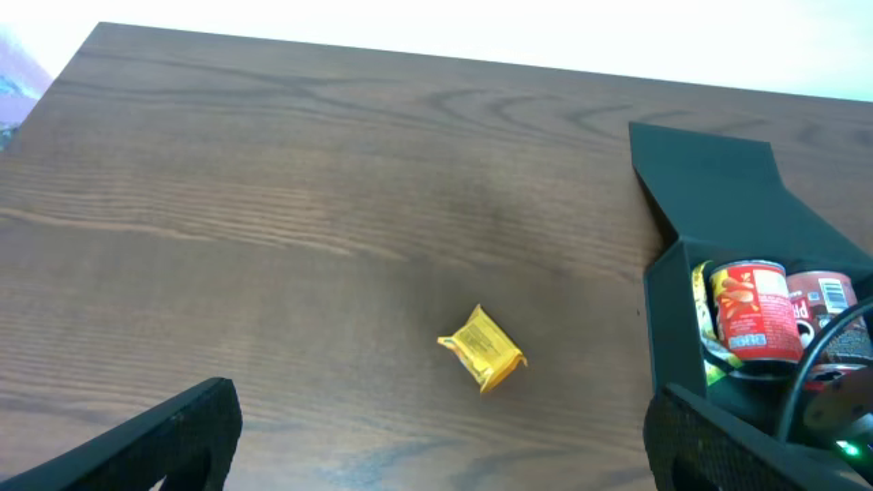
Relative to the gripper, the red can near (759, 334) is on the right.
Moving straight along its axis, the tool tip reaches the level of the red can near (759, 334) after 258 millimetres.
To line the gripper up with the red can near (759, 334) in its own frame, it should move 295 millimetres right and 180 millimetres down.
